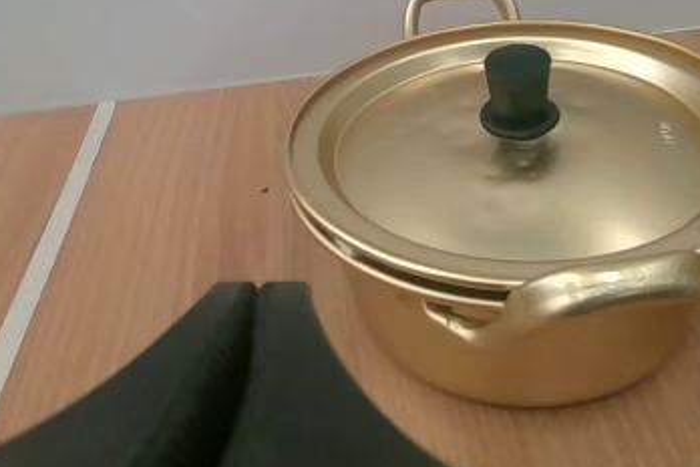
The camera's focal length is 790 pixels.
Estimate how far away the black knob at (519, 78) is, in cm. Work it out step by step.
Physical size: about 3.3 cm
Edge pixels: (519, 45), (519, 139)
Apparent size = 139 - 45 = 94 px
Depth = focal length * physical size / apparent size = 790 * 3.3 / 94 = 27.7 cm
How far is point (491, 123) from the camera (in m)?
0.27
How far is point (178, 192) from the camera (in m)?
0.40
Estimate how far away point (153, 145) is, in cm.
44.5
